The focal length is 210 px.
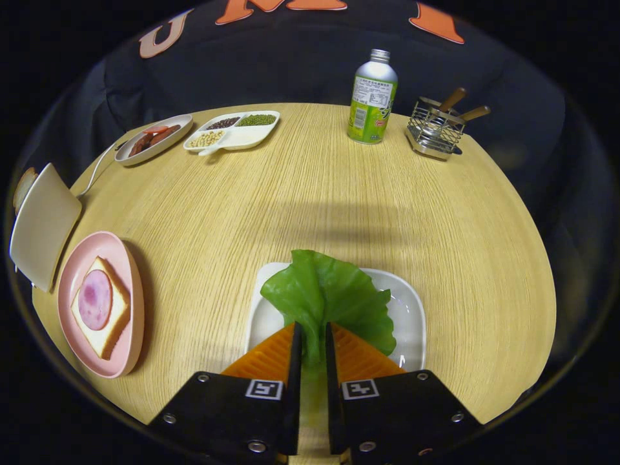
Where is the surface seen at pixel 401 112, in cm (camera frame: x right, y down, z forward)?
(25.2, -39.3, 46.5)

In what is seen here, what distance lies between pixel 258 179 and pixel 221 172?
0.061m

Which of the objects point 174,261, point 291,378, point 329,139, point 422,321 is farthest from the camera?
point 329,139

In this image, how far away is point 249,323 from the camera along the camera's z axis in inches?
5.76

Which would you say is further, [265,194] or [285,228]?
[265,194]

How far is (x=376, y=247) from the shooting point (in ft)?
0.646

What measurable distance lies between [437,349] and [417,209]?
17.5cm

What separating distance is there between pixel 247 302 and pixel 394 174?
0.824 feet

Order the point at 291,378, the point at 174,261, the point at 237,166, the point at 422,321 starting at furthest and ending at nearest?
the point at 237,166 → the point at 174,261 → the point at 422,321 → the point at 291,378

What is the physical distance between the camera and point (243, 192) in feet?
0.792

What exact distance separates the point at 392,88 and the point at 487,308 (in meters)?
0.336

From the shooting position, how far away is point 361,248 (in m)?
0.197

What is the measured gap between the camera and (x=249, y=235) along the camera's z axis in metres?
0.205

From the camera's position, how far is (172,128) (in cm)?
36.4

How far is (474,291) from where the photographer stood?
164mm

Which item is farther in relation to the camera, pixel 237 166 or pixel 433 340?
pixel 237 166

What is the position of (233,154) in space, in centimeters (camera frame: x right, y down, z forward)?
(-11.9, -14.0, 29.4)

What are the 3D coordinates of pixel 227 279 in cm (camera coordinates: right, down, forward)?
(-7.5, 4.7, 17.6)

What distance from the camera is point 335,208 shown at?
0.739ft

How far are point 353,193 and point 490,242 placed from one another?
19.6cm

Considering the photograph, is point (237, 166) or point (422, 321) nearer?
point (422, 321)

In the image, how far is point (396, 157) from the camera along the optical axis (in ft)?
0.943

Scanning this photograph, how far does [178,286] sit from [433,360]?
0.245m
